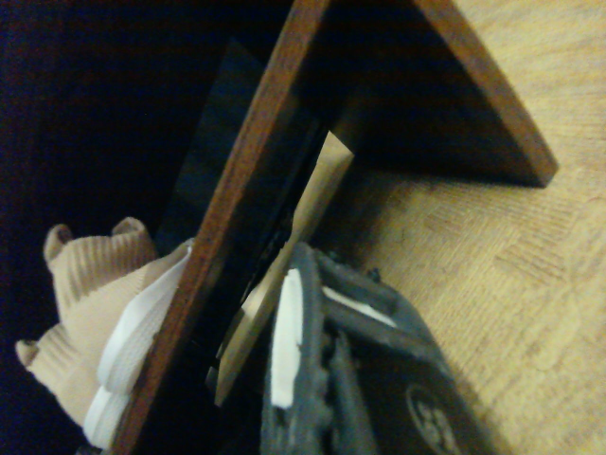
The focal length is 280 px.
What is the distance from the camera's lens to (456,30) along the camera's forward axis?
9.5 cm

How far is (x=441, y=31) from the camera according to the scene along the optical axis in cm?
9.4

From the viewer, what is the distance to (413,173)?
22.4 centimetres

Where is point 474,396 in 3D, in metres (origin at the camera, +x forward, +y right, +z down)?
(0.114, 0.077, 0.076)

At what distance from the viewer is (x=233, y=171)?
0.107 meters

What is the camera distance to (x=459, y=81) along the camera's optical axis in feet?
0.349

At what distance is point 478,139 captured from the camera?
0.132 m

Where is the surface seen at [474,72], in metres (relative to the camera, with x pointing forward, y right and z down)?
(0.100, 0.067, -0.046)

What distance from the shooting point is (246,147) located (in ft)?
0.349

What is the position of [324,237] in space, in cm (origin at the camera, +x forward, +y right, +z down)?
(31.9, 4.6, 3.7)

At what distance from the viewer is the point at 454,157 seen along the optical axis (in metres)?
0.165

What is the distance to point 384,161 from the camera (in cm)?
27.3
